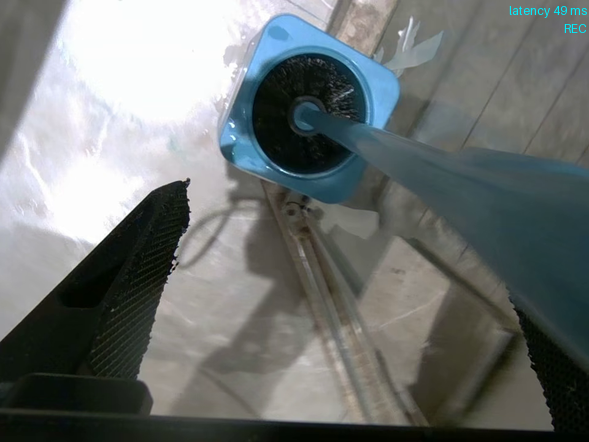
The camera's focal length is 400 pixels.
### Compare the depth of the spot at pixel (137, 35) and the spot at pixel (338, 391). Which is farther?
The spot at pixel (338, 391)

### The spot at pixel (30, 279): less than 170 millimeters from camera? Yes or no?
No

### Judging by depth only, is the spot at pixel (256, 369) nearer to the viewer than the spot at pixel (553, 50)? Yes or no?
No

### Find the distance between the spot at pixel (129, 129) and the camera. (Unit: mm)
About 400 millimeters

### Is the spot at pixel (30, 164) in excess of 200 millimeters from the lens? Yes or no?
Yes

